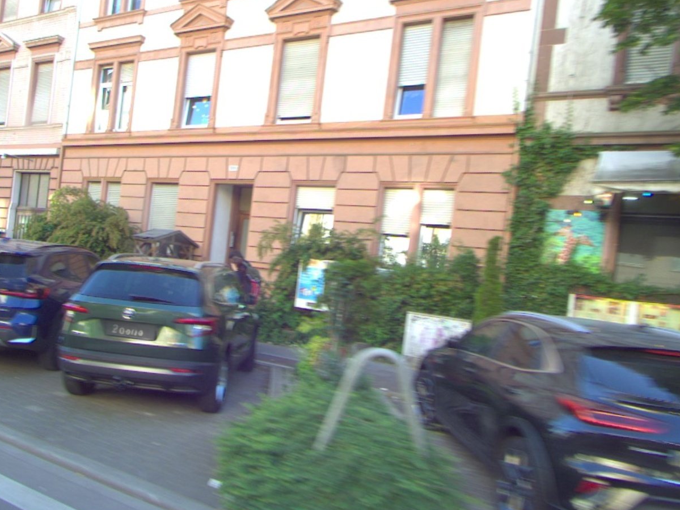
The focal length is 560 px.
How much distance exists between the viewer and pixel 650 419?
338 cm

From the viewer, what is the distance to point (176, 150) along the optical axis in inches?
616

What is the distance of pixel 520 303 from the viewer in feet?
37.0

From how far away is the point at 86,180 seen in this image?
1716 cm

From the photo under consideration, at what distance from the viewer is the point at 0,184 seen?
19.0m

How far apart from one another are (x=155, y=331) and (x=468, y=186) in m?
8.34

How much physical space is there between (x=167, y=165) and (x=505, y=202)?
9.22 metres

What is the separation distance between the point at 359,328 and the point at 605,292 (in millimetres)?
5092

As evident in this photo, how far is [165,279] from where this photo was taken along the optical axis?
224 inches

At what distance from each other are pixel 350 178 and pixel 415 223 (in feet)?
6.16

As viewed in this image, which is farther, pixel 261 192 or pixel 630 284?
pixel 261 192

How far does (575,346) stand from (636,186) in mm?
6011

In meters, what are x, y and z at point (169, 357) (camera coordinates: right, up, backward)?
(-1.69, -0.98, -5.35)

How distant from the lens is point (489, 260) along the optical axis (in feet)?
31.7

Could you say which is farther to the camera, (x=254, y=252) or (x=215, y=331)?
(x=254, y=252)

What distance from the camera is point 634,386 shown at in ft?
11.7

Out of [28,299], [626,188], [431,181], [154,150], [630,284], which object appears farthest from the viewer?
[154,150]

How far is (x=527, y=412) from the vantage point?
13.0 ft

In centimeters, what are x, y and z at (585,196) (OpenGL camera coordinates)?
(457, 104, -1120)

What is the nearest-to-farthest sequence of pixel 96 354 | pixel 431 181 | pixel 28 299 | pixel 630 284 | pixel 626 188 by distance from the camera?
pixel 96 354 → pixel 28 299 → pixel 626 188 → pixel 630 284 → pixel 431 181

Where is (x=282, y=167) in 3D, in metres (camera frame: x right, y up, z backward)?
(-1.47, 2.09, -14.04)

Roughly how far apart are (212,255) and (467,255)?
24.7 feet
